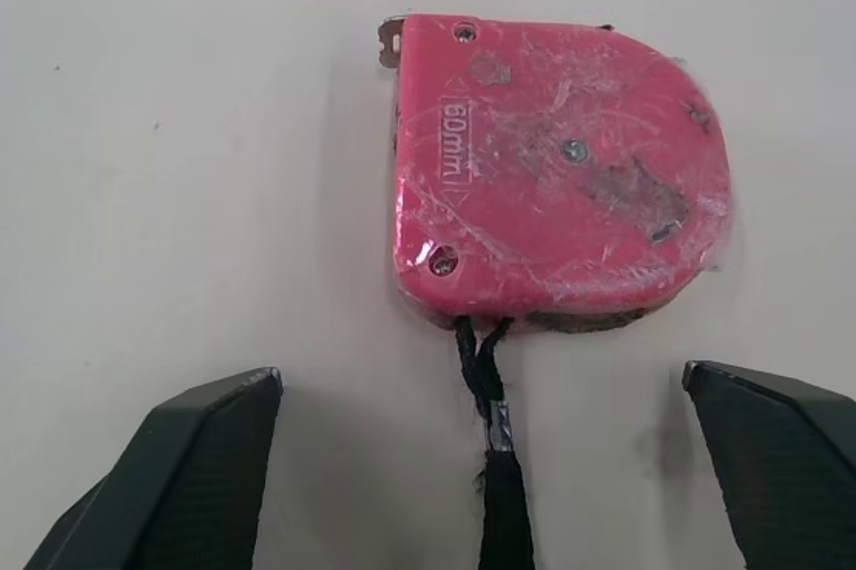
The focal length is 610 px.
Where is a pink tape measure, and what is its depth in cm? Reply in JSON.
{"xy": [560, 173], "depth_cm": 10.1}
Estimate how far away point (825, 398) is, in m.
0.073
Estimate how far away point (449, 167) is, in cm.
9.9
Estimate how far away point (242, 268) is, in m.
0.114
